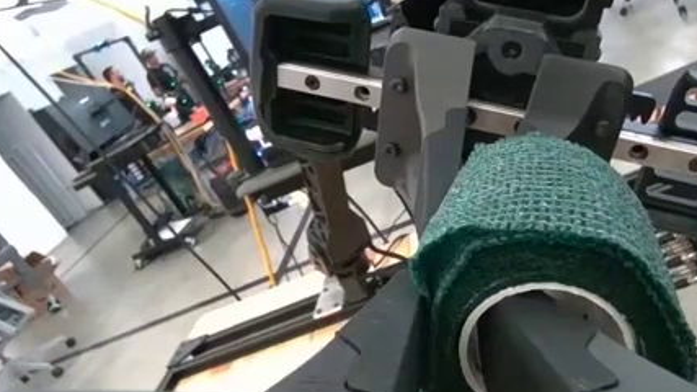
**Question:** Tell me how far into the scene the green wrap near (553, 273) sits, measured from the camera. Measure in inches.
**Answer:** 3.3 in

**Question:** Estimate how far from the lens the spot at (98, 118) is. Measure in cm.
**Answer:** 388.3 cm

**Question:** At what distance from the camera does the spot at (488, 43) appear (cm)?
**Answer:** 17.7 cm

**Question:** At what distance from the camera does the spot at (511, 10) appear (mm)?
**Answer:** 188 mm

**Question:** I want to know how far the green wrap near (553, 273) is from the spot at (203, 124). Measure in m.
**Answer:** 3.915 m

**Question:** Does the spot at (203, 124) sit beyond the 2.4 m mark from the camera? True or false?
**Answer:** true

